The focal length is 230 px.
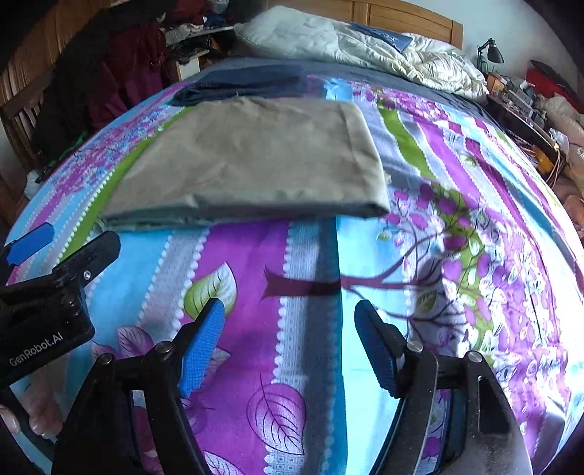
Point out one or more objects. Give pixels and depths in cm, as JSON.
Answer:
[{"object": "dark blue garment", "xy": [248, 88], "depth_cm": 41.1}]

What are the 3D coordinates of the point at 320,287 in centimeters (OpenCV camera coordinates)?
(2.1, 3.4, 16.5)

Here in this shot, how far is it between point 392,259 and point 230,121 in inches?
11.15

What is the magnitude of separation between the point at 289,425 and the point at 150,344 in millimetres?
117

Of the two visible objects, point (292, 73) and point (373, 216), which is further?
point (292, 73)

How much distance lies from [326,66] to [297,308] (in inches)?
37.24

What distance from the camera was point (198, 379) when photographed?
0.234 feet

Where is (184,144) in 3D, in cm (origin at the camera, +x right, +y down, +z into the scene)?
(-14.5, -13.1, 25.4)

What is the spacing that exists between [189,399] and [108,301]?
0.399ft

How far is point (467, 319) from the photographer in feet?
0.412

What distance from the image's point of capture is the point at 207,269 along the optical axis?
177mm

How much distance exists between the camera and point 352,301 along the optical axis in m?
0.154

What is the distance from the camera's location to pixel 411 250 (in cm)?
17.9

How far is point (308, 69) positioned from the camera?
25.40 inches

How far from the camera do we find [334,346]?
0.451ft

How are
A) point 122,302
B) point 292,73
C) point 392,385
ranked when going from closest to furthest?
point 392,385
point 122,302
point 292,73

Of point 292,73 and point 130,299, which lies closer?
point 130,299

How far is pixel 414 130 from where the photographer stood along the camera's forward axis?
34.5 centimetres
